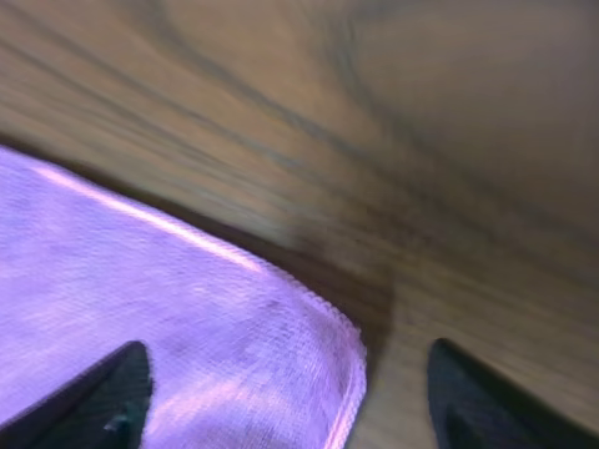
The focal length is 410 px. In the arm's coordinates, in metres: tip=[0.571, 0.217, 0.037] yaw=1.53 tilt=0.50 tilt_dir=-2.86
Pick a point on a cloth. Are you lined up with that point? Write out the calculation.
Cloth: at (44, 272)
Where the gripper would land: (305, 330)
Error right in the image ≈ -0.103 m
Error up in the image ≈ 0.018 m
Image right, in the arm's axes = (cos(yaw), sin(yaw)) = (cos(1.53), sin(1.53)) = (0.041, 0.999)
Image up, in the arm's axes = (-sin(yaw), cos(yaw)) = (-0.999, 0.041)
Move = error right × image right + error up × image up = -0.103 × (0.041, 0.999) + 0.018 × (-0.999, 0.041) = (-0.022, -0.102) m
Goal = tip + move = (0.571, 0.217) + (-0.022, -0.102) = (0.549, 0.115) m
Distance to move = √((-0.022)² + (-0.102)²) = 0.104 m
Lined up (within 0.02 m)? 0.104 ≥ 0.02, so no
